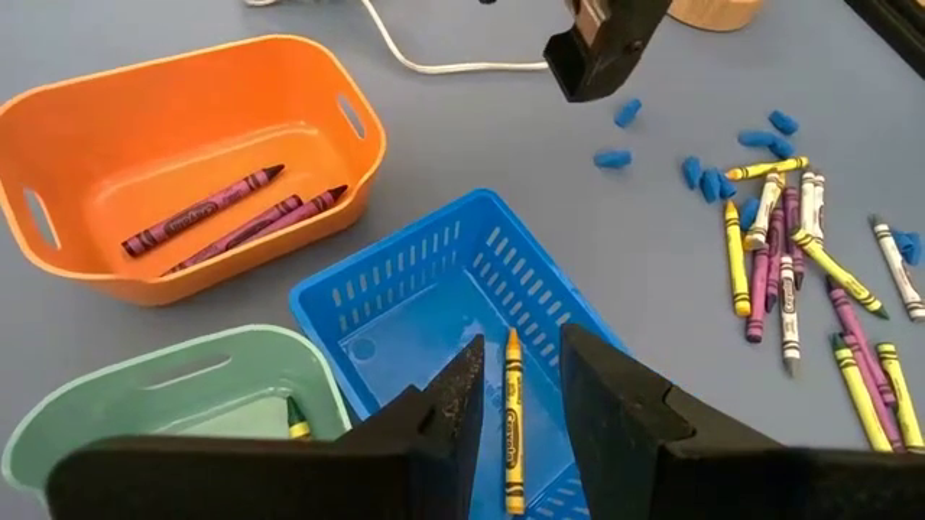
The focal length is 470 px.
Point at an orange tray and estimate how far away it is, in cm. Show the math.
Location: (133, 137)
Edge pixels: (166, 58), (219, 281)
Apparent size = √((219 − 166)² + (281 − 58)²) = 229 px
Physical size ≈ 11.3 cm
Depth = focal length × physical size / apparent size = 470 × 11.3 / 229 = 23.2 cm
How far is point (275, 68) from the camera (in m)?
0.260
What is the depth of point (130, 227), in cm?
24.5
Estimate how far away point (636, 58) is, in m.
0.149
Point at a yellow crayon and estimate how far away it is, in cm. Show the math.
Location: (804, 240)
Edge pixels: (795, 231), (886, 318)
Apparent size = √((886 − 795)² + (318 − 231)²) = 126 px
Physical size ≈ 8.8 cm
Depth = focal length × physical size / apparent size = 470 × 8.8 / 126 = 32.8 cm
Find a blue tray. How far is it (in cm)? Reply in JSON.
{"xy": [460, 279], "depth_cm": 27.5}
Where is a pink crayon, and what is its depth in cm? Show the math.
Location: (165, 230)
Edge pixels: (126, 250), (283, 169)
Apparent size = √((283 − 126)² + (250 − 169)²) = 177 px
Physical size ≈ 9.0 cm
Depth = focal length × physical size / apparent size = 470 × 9.0 / 177 = 23.9 cm
